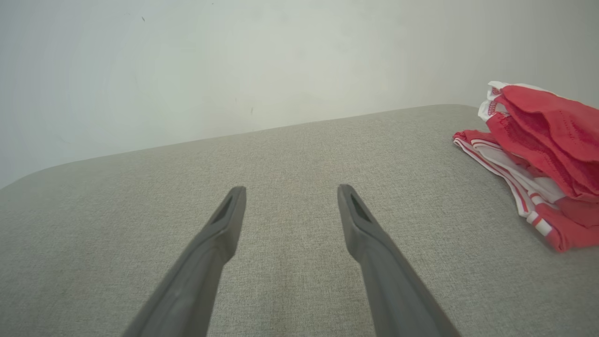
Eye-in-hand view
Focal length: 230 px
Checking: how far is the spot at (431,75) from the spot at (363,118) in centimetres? about 29.4 cm
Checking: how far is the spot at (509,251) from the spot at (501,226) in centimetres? about 2.6 cm
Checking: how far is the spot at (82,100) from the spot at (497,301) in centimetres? about 89.1 cm
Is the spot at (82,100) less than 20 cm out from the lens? no
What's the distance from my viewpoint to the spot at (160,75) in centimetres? about 56.4 cm
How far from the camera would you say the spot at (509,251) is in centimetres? about 17.7 cm
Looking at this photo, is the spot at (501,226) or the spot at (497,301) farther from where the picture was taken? the spot at (501,226)
